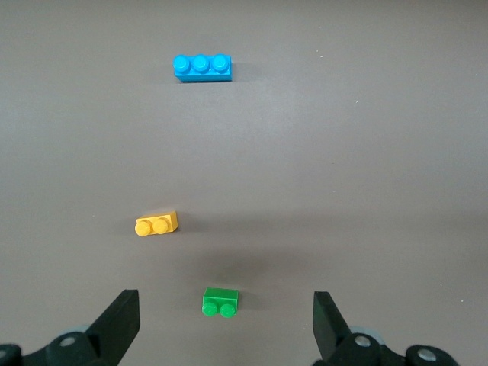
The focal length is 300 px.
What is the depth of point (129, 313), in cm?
13.7
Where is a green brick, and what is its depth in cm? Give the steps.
Location: (219, 300)
Edges: (203, 301), (237, 304)
Size in the image = sqrt((237 - 203)^2 + (304 - 301)^2) = 34 px
Real size ≈ 6.2 cm
Depth = focal length * real size / size in the image = 300 * 6.2 / 34 = 54.7 cm
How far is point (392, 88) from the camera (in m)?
0.525
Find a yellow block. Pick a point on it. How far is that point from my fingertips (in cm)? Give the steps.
Where the fingertips would meet: at (227, 298), depth ≈ 16.4 cm
Yellow block: at (162, 223), depth ≈ 51.2 cm
Ahead = object depth - fingertip depth = 51.2 - 16.4 = 34.8 cm
Right of the fingertips ≈ -13.6 cm
Down from the fingertips ≈ 0.1 cm
Straight-line distance = sqrt(ahead^2 + right^2 + down^2) = sqrt(34.8^2 + (-13.6)^2 + 0.1^2) = 37.4 cm
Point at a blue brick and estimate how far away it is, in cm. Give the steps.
Location: (200, 68)
Edges: (174, 68), (231, 67)
Size in the image = sqrt((231 - 174)^2 + (68 - 67)^2) = 57 px
Real size ≈ 9.4 cm
Depth = focal length * real size / size in the image = 300 * 9.4 / 57 = 49.5 cm
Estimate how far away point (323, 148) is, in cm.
53.8
